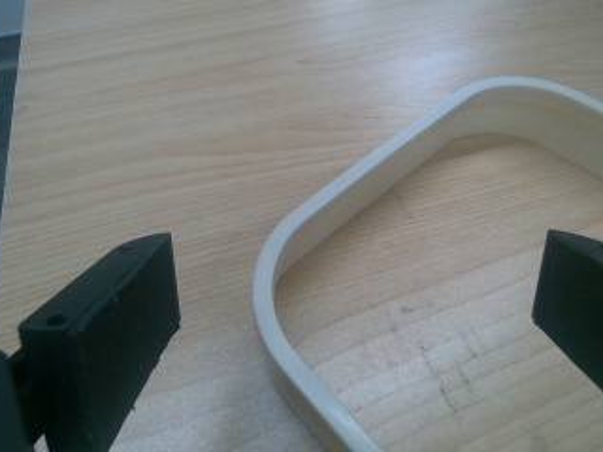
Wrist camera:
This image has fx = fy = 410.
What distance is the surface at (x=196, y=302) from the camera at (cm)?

15.7 cm

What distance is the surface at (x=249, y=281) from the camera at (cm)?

16.2 cm

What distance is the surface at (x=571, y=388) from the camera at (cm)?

13.5 cm

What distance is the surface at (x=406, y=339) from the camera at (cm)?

14.7 cm

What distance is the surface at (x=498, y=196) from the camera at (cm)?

18.5 cm

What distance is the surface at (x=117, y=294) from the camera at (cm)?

7.0 cm

